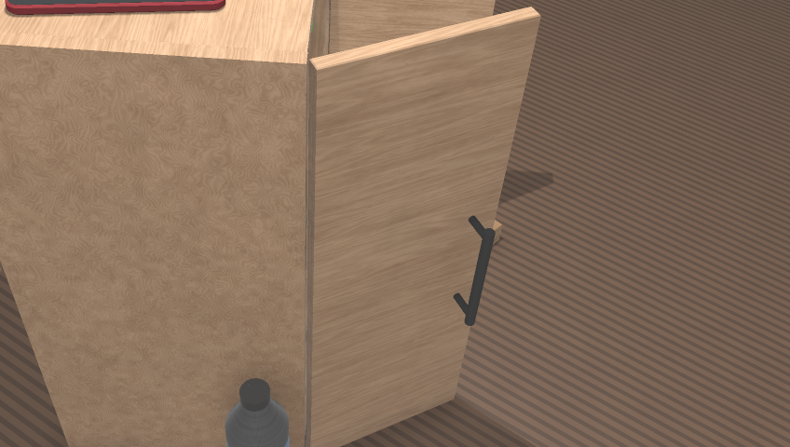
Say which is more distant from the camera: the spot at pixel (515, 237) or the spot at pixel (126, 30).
spot at pixel (515, 237)

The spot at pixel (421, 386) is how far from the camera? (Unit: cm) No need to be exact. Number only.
104

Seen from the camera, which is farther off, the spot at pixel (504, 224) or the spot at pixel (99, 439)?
spot at pixel (504, 224)

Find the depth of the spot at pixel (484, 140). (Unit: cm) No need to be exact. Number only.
78

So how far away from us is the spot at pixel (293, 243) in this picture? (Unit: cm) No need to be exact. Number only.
77

